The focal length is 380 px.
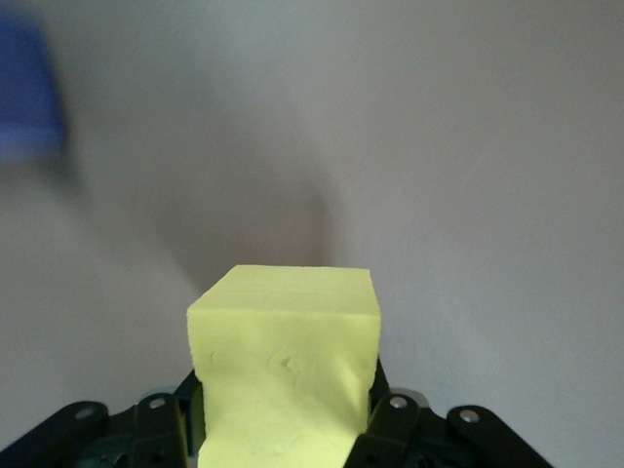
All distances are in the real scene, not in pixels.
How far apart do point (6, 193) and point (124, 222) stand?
0.211 ft

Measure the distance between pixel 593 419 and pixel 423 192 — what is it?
185 mm

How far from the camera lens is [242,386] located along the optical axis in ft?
0.408

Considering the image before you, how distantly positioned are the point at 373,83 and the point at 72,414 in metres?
0.188

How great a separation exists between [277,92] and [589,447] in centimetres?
29.2

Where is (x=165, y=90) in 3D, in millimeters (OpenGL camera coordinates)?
(-78, 77, -196)

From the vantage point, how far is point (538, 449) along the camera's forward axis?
0.793 feet

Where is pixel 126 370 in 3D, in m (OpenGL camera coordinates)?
(-0.113, -0.079, -0.225)

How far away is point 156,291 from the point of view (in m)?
0.216

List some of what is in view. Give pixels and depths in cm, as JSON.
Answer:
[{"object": "yellow block", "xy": [285, 370], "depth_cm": 12.2}]

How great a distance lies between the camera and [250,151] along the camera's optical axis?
0.203 meters

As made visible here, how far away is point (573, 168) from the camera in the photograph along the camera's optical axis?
0.683ft

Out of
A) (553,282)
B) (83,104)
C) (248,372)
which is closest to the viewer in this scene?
(248,372)

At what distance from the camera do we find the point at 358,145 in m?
0.204

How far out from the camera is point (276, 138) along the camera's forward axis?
0.662 ft

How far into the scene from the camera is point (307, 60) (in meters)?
0.195

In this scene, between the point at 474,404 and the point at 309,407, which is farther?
the point at 474,404

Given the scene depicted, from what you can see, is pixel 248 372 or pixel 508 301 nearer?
pixel 248 372
